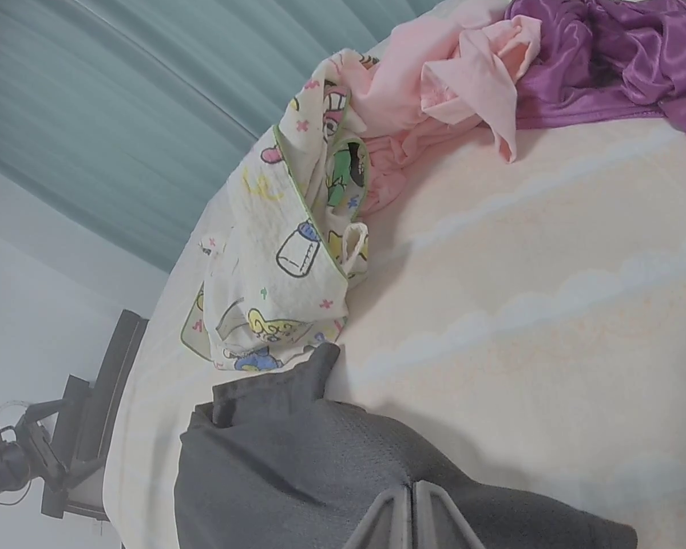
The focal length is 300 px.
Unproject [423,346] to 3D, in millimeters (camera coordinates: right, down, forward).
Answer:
(41, 36, 145)

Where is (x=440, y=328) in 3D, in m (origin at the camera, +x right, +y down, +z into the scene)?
(0.049, 0.027, 0.143)

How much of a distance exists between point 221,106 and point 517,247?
177.0 cm

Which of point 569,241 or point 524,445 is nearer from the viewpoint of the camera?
point 524,445

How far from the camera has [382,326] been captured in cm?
17.4

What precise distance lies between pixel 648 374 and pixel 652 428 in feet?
0.065

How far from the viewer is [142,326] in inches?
88.75

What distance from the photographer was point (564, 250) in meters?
0.115

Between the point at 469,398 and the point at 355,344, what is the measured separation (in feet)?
0.283

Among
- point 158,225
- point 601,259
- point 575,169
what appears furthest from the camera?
point 158,225

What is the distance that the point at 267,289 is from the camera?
0.570 feet

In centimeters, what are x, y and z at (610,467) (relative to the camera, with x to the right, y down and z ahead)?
(8.7, 6.1, 5.8)

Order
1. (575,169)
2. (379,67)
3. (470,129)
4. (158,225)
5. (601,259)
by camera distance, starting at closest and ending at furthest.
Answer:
(601,259) < (575,169) < (379,67) < (470,129) < (158,225)

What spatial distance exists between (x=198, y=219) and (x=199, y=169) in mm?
427

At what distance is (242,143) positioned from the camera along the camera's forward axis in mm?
1648

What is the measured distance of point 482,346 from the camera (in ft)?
0.397

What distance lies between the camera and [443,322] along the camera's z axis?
14.4 centimetres

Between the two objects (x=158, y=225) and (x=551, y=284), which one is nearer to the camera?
(x=551, y=284)

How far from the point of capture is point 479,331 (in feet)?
0.413

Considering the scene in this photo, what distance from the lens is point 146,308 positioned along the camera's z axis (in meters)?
2.348

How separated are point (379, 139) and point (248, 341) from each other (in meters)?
0.181

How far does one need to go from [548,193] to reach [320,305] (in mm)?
144
